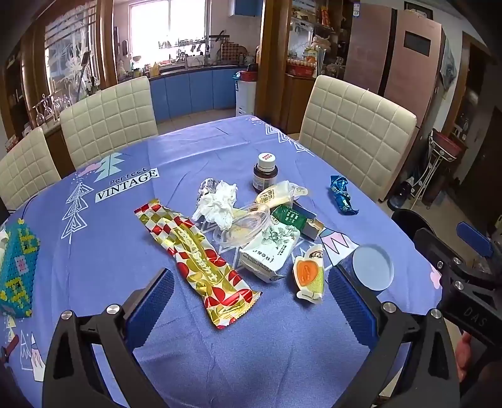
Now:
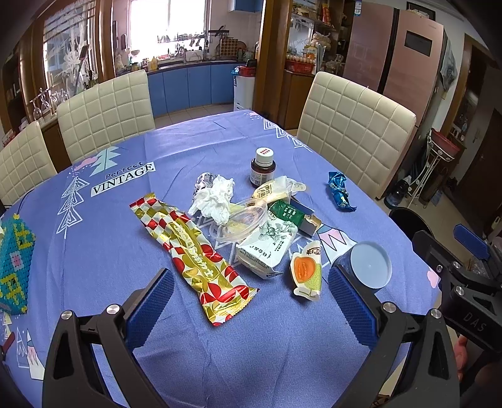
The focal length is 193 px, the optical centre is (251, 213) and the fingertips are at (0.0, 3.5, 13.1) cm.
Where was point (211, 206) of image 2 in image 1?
[215, 211]
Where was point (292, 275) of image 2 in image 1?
[295, 279]
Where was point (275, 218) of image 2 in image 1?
[277, 223]
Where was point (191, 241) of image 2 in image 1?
[195, 246]
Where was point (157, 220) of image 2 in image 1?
[161, 225]
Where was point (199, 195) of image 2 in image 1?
[202, 201]
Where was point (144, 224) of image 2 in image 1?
[149, 229]
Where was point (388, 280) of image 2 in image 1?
[390, 282]
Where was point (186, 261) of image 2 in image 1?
[190, 266]
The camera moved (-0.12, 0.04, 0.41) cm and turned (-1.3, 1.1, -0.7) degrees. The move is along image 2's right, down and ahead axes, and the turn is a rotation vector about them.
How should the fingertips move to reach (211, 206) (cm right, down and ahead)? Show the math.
In image 1: (215, 211)
Lens distortion: small
Corrected for the turn = (215, 211) rotated by (1.3, -1.1, 0.7) degrees = (211, 206)
Shift in x = 211 - 211 = 0 px, too small to triangulate
Depth by eye ≈ 27.6 cm
Right of the camera = (x - centre x) × depth / focal length = (211 - 251) × 27.6 / 193 = -5.7 cm
Down from the camera = (y - centre y) × depth / focal length = (206 - 213) × 27.6 / 193 = -1.0 cm
From the fingertips = (right, down, depth) - fingertips = (-5.7, -1.0, 27.6) - (0.0, 3.5, 13.1) = (-5.7, -4.5, 14.5) cm
Would closing now pinch that exact spot? no
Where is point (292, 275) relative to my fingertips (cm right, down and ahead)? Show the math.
In image 1: (295, 279)
Lens distortion: small
Corrected for the turn = (295, 279) rotated by (1.3, -1.1, 0.7) degrees = (290, 274)
Shift in x = 290 - 292 = -2 px, too small to triangulate
Depth by eye ≈ 21.7 cm
Right of the camera ≈ 4.9 cm
Down from the camera ≈ 7.4 cm
From the fingertips = (right, down, depth) - fingertips = (4.9, 7.4, 21.7) - (0.0, 3.5, 13.1) = (4.9, 3.9, 8.6) cm
Would closing now pinch that exact spot? no
